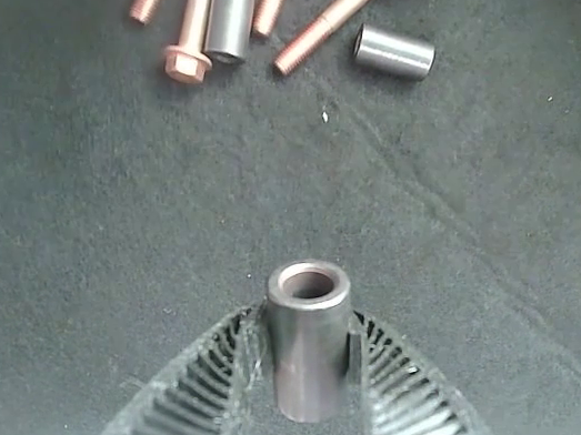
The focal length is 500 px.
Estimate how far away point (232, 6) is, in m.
0.220
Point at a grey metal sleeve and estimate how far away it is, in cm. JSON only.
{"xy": [309, 358], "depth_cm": 11.7}
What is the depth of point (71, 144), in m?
0.226
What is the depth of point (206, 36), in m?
0.222
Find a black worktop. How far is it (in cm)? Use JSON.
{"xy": [500, 203], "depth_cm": 26.9}
